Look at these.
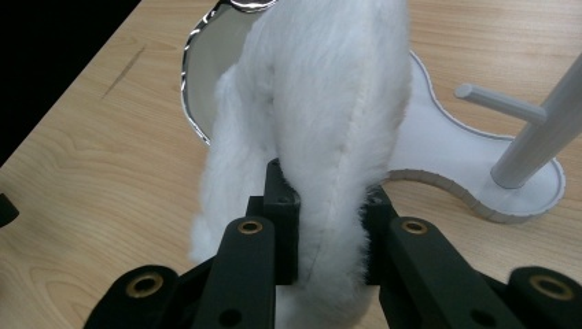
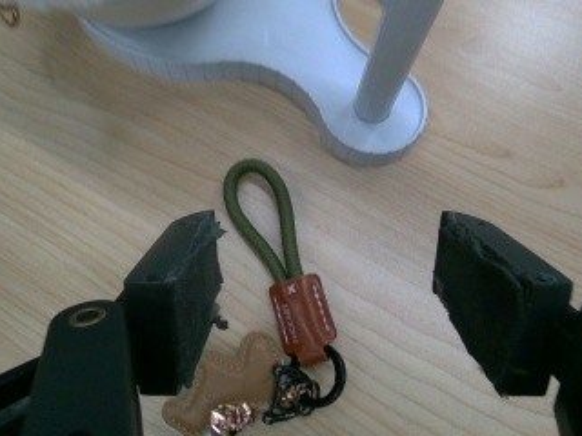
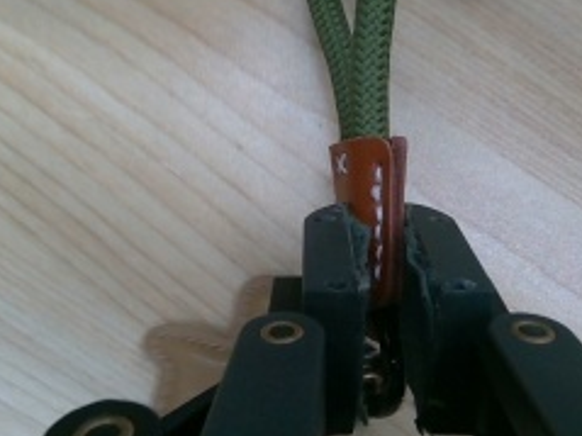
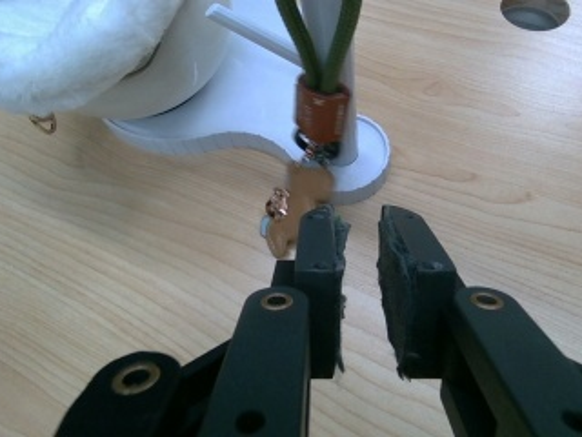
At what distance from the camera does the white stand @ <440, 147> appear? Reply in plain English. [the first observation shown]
Depth: 214 mm.

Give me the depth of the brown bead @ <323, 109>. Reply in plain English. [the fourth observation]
It's roughly 182 mm from the lens.

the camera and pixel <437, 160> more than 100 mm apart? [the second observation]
yes

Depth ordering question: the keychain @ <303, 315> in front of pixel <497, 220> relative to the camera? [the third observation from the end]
yes

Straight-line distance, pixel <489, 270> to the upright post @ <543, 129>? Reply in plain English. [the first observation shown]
It comes to 95 mm.

